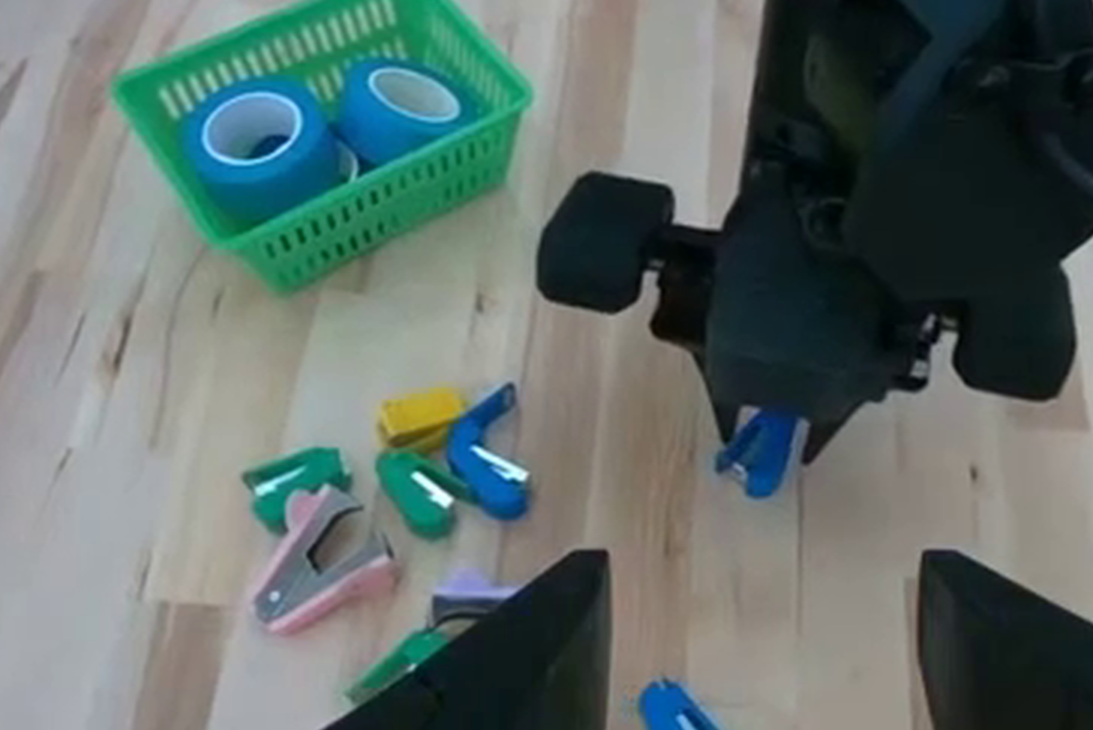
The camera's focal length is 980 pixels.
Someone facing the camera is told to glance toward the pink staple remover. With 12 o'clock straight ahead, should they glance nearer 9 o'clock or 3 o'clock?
3 o'clock
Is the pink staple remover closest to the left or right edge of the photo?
Left
